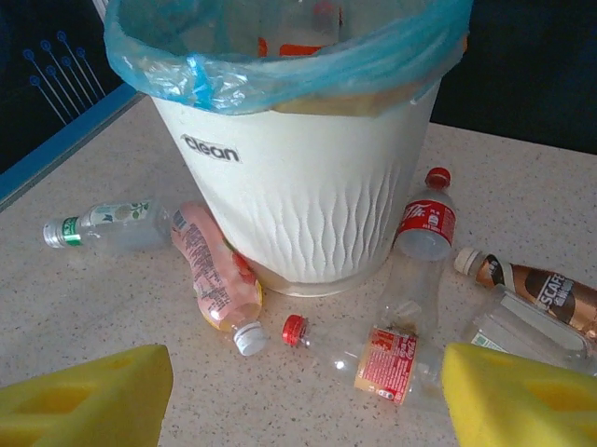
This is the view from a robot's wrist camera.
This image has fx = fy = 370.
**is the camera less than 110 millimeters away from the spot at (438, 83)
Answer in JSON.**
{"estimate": false}

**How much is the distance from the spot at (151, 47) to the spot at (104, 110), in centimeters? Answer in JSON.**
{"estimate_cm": 69}

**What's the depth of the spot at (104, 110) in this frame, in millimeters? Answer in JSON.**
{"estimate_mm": 788}

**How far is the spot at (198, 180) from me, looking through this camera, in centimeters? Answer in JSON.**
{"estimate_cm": 32}

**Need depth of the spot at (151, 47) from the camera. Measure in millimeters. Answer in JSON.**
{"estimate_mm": 210}

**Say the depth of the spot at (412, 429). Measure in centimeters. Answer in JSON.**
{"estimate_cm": 34}

